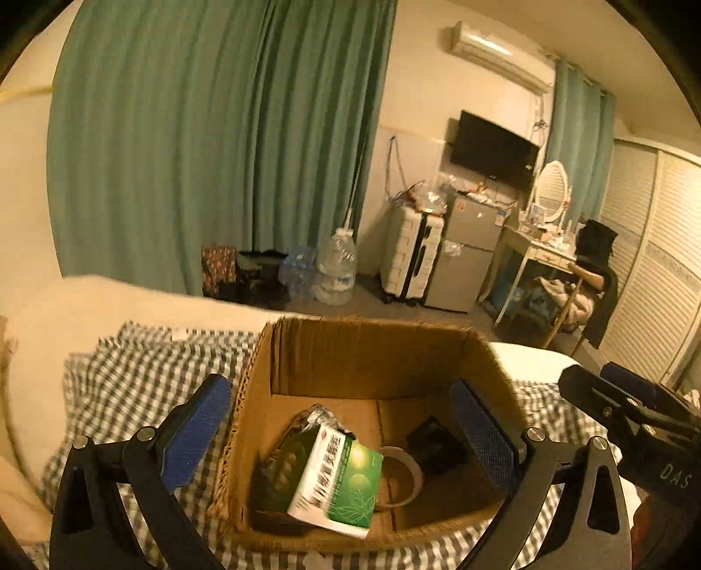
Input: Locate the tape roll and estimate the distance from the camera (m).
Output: (401, 475), 0.28 m
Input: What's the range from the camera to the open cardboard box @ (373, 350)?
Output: 0.33 m
